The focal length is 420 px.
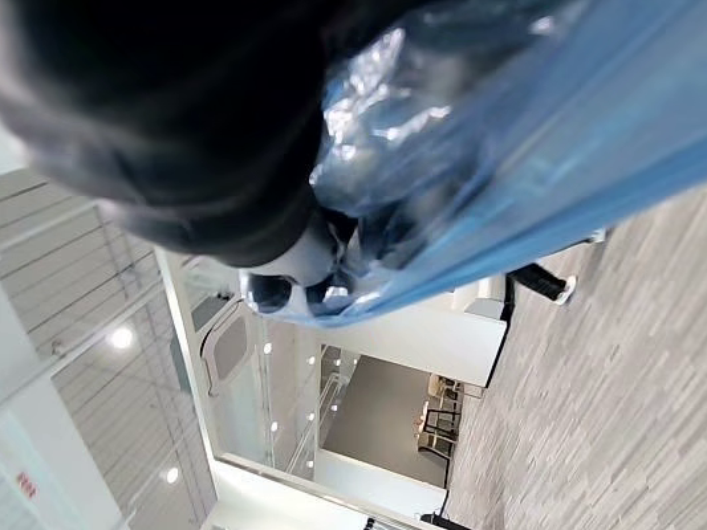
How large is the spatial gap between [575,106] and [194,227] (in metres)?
0.08

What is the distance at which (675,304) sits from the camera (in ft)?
4.78

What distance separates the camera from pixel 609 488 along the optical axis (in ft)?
5.16

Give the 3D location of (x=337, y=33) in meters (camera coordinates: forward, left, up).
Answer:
(0.068, 0.003, 0.037)

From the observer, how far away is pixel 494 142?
10.4 cm

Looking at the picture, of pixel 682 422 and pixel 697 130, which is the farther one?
pixel 682 422

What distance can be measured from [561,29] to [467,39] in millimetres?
18

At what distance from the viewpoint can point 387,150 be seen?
0.12 meters

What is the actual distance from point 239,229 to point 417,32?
48 mm

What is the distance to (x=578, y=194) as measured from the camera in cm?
10.4

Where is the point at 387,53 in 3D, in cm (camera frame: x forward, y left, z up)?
(8.1, -0.6, 4.0)

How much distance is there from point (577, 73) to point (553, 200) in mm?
28

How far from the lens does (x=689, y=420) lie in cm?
126.1

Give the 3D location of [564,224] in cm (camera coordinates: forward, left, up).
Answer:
(11.0, -5.1, 1.0)

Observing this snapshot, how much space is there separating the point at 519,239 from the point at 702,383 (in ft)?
4.87

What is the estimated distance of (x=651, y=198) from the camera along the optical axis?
104 mm

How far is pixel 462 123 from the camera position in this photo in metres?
0.12

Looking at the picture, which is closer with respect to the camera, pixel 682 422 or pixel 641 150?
pixel 641 150

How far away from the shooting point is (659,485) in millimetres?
1306

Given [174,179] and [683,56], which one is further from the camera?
[683,56]

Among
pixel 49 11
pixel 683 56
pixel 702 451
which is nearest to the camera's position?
pixel 49 11

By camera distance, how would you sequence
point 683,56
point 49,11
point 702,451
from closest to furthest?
point 49,11
point 683,56
point 702,451

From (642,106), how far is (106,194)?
4.03 inches
